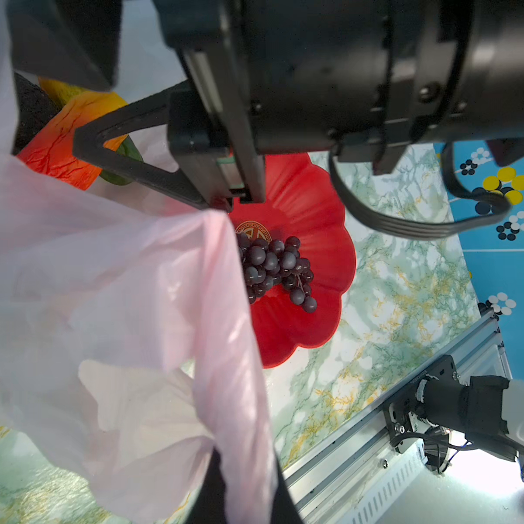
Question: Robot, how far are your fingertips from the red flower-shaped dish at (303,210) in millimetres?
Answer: 334 mm.

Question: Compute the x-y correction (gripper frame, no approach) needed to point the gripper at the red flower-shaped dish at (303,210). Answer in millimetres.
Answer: Right: 91 mm / down: 52 mm.

